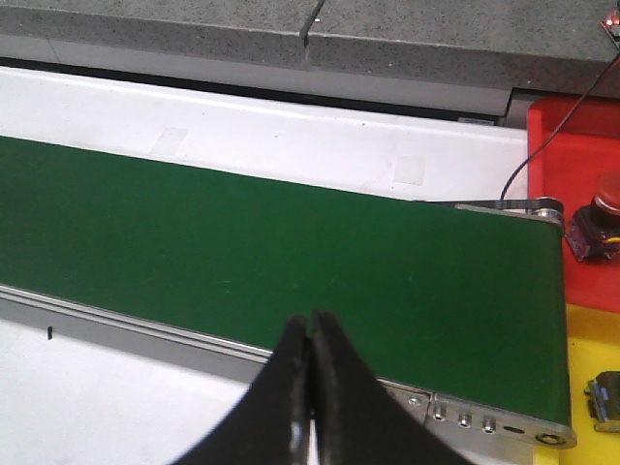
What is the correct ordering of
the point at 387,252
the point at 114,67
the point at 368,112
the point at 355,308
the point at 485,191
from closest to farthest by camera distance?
1. the point at 355,308
2. the point at 387,252
3. the point at 485,191
4. the point at 368,112
5. the point at 114,67

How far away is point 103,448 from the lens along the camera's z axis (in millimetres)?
344

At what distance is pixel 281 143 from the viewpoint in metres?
0.54

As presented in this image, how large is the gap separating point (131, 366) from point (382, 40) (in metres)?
0.38

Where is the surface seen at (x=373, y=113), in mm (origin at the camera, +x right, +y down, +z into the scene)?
(78, -126, 561)

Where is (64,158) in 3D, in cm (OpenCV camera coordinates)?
(-22.4, -5.8, 44.4)

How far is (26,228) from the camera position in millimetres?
392

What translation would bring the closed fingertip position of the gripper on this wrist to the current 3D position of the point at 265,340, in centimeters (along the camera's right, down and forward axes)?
(-3.0, 4.6, 19.6)

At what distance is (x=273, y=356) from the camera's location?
0.299 ft

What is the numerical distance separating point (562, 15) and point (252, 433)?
0.56 m

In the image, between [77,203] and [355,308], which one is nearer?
[355,308]

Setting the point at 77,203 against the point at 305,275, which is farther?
the point at 77,203

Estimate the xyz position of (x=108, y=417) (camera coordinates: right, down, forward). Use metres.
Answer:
(-0.147, 0.145, 0.357)

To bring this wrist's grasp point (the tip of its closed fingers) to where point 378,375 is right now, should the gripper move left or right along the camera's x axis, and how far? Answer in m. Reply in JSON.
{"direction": "right", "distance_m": 0.040}

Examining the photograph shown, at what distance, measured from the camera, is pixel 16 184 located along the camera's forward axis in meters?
0.43

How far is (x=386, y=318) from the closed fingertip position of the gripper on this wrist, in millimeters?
208

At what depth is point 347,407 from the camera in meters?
0.07

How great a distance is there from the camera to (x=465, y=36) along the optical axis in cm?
47.9

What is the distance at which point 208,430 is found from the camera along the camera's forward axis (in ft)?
1.14

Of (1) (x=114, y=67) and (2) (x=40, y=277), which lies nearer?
(2) (x=40, y=277)

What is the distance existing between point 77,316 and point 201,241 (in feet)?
0.33

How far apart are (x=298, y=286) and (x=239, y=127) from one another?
0.28m

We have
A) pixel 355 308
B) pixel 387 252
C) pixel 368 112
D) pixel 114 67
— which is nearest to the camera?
pixel 355 308

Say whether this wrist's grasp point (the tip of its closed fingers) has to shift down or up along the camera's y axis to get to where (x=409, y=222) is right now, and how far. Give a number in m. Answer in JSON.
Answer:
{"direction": "up", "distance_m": 0.031}

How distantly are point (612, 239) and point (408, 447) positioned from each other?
39.1 cm

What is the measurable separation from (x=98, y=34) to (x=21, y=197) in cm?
26.0

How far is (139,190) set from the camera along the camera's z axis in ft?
1.34
